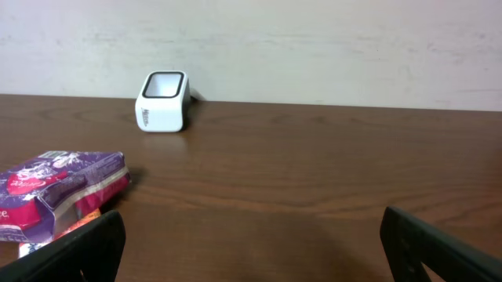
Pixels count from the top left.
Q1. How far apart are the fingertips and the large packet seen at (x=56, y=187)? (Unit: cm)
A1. 24.5

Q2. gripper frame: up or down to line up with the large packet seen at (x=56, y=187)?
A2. down

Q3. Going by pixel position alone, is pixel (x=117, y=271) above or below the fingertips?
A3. below

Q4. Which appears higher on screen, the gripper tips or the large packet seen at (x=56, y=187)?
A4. the large packet seen at (x=56, y=187)

